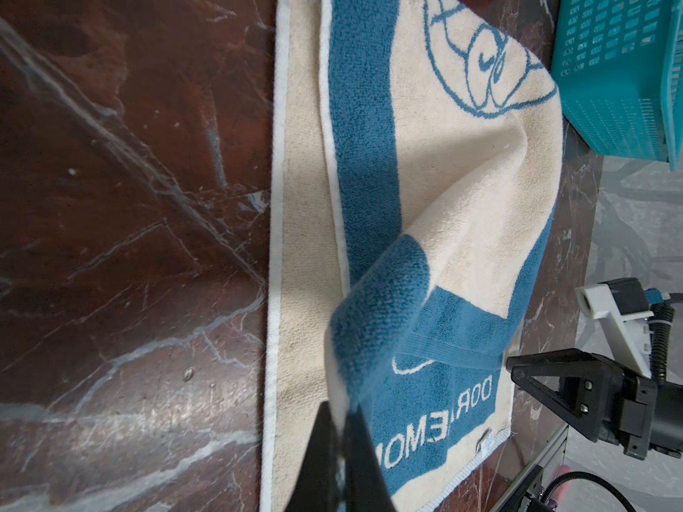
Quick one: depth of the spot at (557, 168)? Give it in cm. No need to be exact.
30
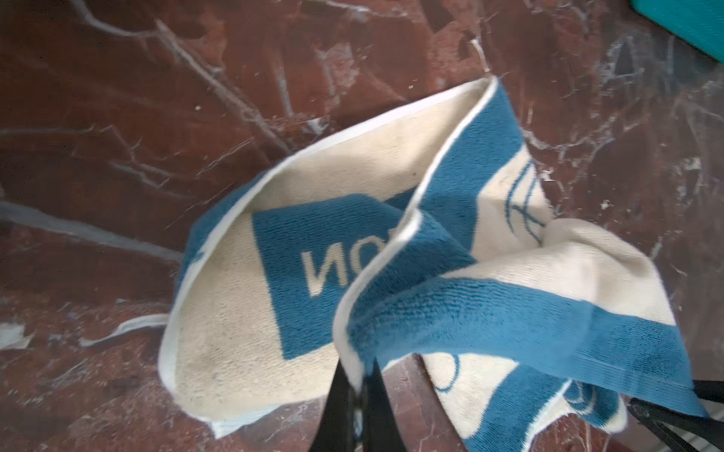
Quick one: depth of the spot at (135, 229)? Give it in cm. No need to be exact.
13
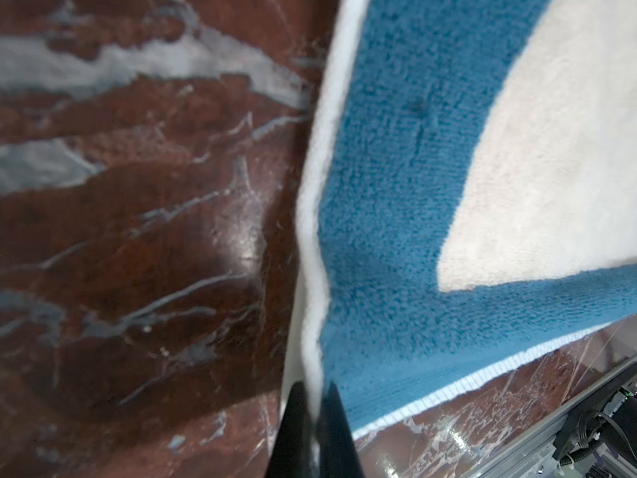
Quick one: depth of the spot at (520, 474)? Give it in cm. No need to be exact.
32
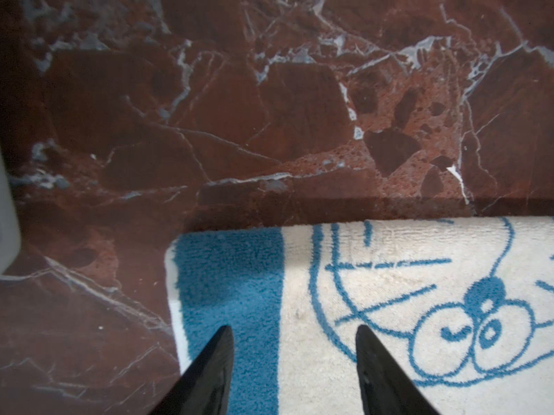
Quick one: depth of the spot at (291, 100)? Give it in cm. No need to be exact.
11
